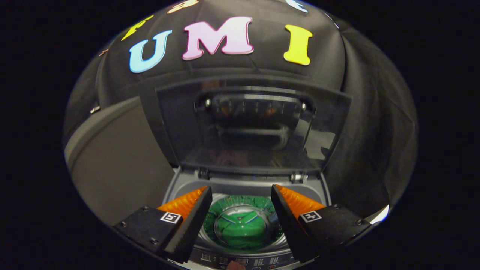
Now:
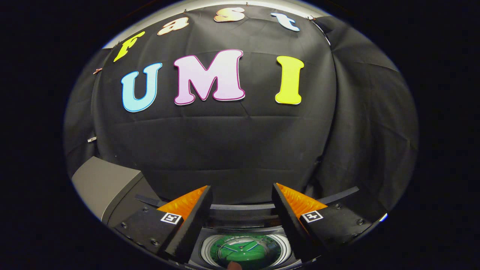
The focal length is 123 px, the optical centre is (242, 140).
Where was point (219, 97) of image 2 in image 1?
[227, 51]
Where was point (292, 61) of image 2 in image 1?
[300, 30]
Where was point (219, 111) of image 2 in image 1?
[228, 63]
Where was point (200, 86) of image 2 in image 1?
[209, 43]
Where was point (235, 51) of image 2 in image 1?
[244, 18]
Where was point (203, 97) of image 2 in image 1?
[211, 52]
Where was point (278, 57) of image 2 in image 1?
[287, 25]
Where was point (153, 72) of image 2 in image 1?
[162, 37]
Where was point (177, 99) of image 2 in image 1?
[185, 55]
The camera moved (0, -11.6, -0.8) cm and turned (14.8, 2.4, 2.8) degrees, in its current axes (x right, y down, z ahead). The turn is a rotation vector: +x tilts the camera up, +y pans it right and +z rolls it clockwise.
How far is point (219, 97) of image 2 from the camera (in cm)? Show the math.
Same point in image 1: (227, 51)
Lens distortion: too large to triangulate
Depth ≈ 53.4 cm
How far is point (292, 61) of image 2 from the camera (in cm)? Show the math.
Same point in image 1: (300, 30)
Lens distortion: too large to triangulate
Depth ≈ 48.6 cm
